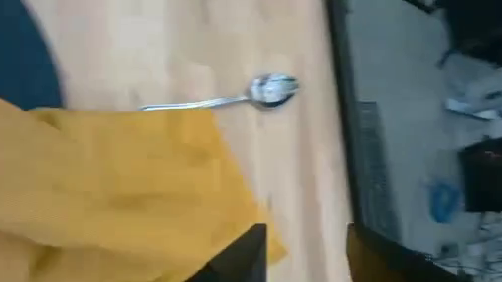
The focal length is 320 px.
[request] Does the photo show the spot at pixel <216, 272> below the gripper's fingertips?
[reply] Yes.
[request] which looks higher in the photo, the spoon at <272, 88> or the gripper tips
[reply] In the photo, the spoon at <272, 88> appears higher than the gripper tips.
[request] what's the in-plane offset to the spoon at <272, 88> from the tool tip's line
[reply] Roughly 15 mm left and 27 mm up.
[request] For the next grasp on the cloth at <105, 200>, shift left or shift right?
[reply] Left, no doubt.
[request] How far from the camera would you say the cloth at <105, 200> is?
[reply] Maybe 257 mm.
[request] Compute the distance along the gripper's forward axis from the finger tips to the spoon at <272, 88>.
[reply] Looks like 271 mm.
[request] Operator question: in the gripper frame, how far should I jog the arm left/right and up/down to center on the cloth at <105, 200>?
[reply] It's 149 mm left and 49 mm down in the gripper's frame.
